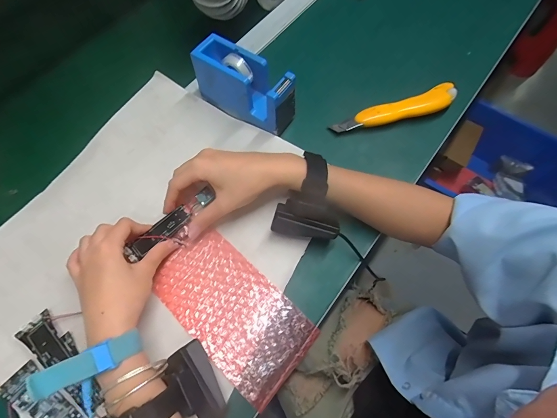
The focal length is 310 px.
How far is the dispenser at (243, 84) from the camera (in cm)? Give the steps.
Edges: (191, 59), (295, 111)
True span parallel to the image plane ≈ 15.1 cm
Apparent span = √((295 - 191)² + (111 - 59)²) = 116 px
Depth = focal length × true span / apparent span = 310 × 15.1 / 116 = 40.4 cm
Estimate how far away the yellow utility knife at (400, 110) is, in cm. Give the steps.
Edges: (333, 131), (457, 90)
True span parallel to the image plane ≈ 17.6 cm
Apparent span = √((457 - 333)² + (131 - 90)²) = 131 px
Depth = focal length × true span / apparent span = 310 × 17.6 / 131 = 41.6 cm
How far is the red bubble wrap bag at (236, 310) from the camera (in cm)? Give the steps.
Edges: (171, 254), (291, 373)
True span parallel to the image plane ≈ 18.1 cm
Apparent span = √((291 - 171)² + (373 - 254)²) = 169 px
Depth = focal length × true span / apparent span = 310 × 18.1 / 169 = 33.2 cm
